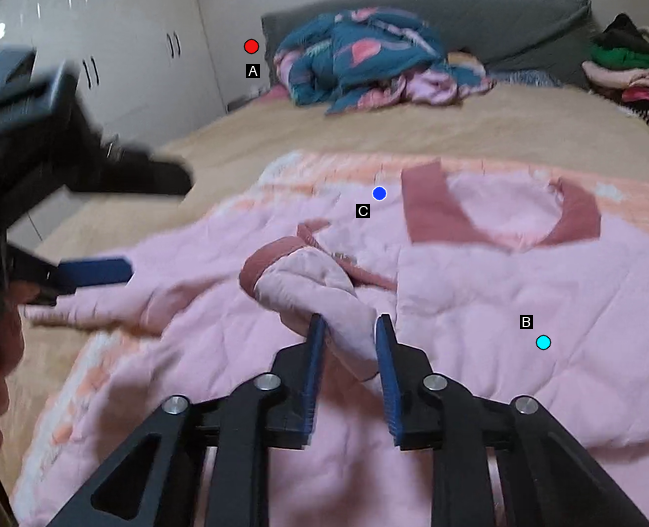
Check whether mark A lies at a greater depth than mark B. Yep.
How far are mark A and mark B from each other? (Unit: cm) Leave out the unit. 266.5
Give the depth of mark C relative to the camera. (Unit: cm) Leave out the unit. 33.9
